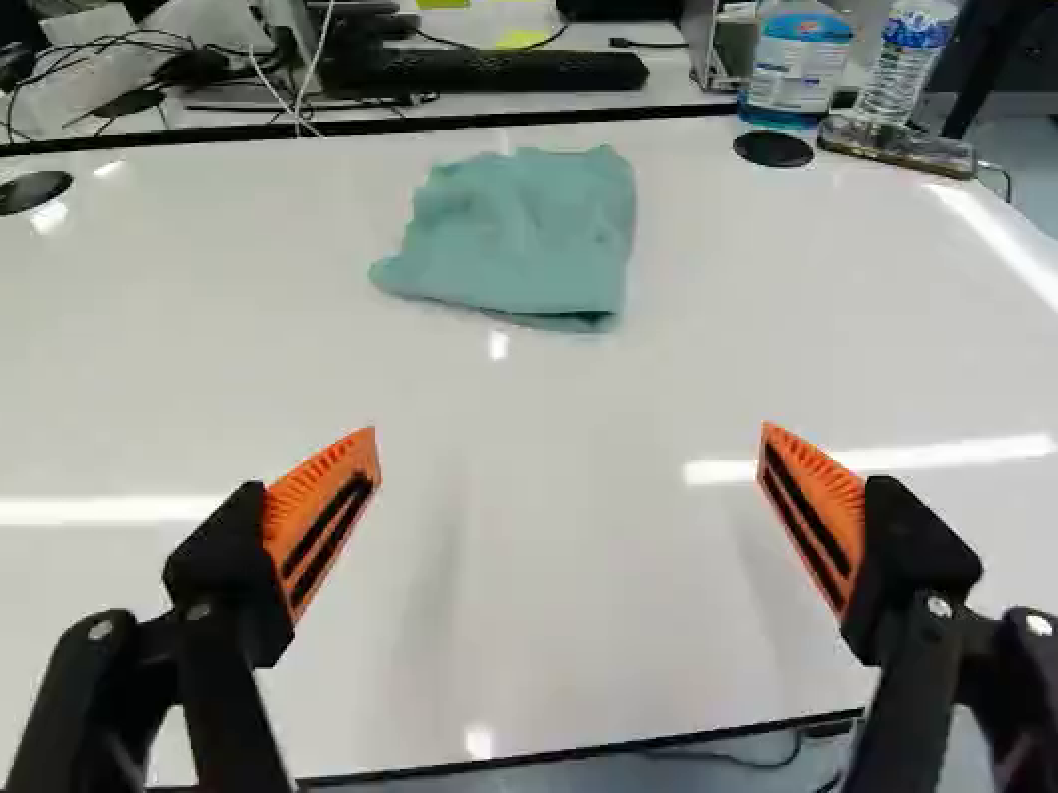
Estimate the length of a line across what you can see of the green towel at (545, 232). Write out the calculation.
True size ~ 18.9 cm
Edges: (414, 214), (631, 244)
Size in the image = sqrt((631 - 414)**2 + (244 - 214)**2) = 219 px
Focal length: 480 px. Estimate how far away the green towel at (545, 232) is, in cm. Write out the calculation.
Depth = focal length * true size / size in the image = 480 * 18.9 / 219 = 41.4 cm
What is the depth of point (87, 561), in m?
0.228
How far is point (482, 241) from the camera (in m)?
0.399
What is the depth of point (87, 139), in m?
0.563
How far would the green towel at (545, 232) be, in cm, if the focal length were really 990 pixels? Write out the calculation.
Depth = focal length * true size / size in the image = 990 * 18.9 / 219 = 85.4 cm
